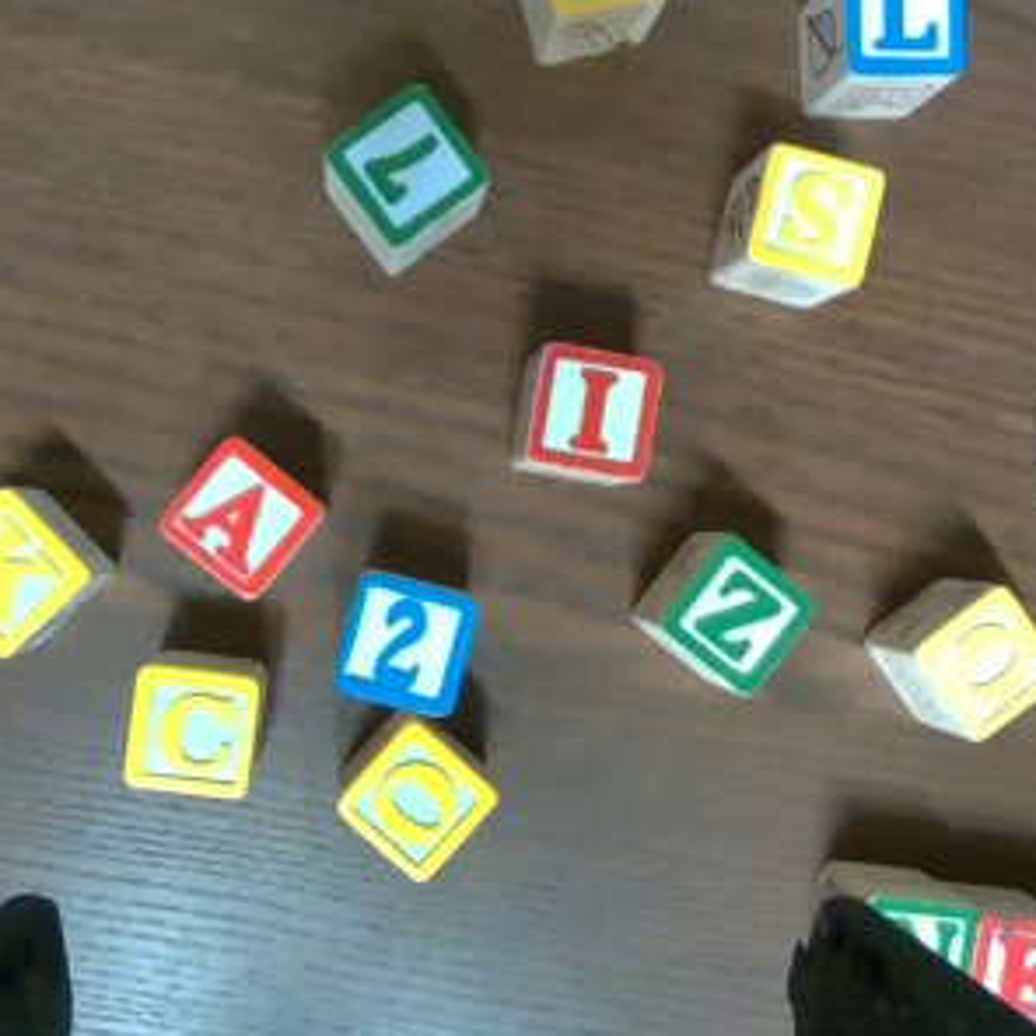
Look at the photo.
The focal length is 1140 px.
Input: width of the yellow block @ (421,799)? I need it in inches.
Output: Probably around 1.3 inches.
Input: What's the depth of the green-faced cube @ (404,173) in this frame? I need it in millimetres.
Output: Looks like 272 millimetres.
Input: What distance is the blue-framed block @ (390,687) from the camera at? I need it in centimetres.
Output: Maybe 27.6 centimetres.
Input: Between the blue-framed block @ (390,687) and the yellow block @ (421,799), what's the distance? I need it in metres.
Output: approx 0.029 metres
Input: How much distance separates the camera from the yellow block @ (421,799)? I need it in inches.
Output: That's 10.9 inches.
